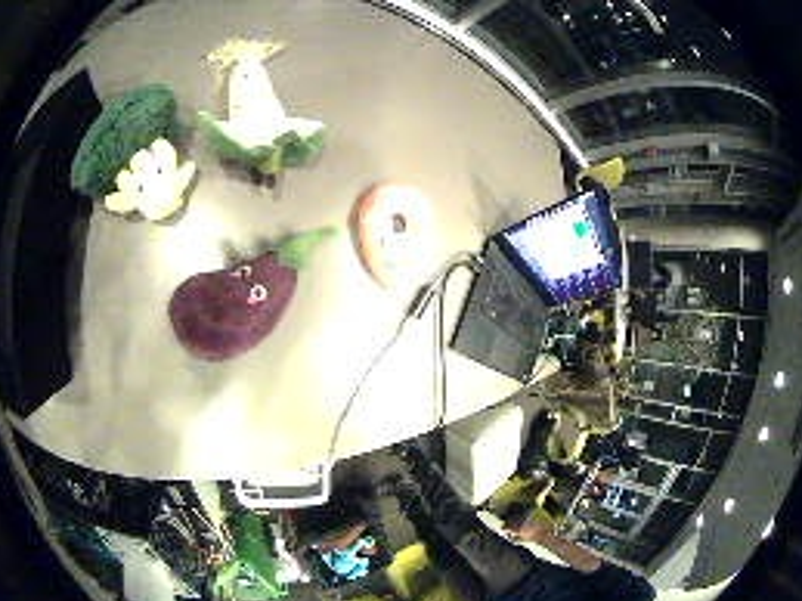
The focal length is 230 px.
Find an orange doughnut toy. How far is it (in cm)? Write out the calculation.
Position in the image: (388, 246)
Endpoints: (388, 182), (402, 281)
Size in the image = √((402 − 388)² + (281 − 182)²) = 100 px
Physical size ≈ 15.0 cm
Depth = focal length × physical size / size in the image = 230 × 15.0 / 100 = 34.5 cm
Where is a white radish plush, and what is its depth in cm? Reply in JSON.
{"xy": [267, 140], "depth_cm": 19.5}
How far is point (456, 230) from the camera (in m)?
0.426
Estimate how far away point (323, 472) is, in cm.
80.0
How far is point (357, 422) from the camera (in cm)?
33.8
